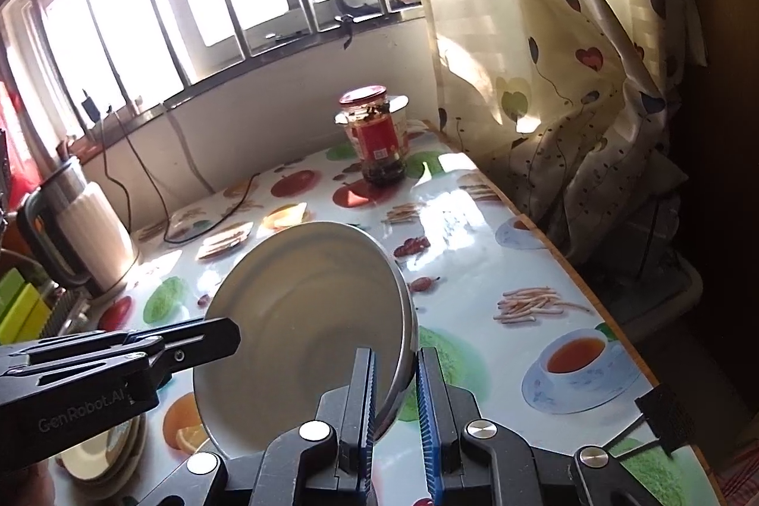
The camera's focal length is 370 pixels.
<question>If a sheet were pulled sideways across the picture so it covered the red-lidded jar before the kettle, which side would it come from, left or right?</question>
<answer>right</answer>
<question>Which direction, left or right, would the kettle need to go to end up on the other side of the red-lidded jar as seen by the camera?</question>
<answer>right</answer>
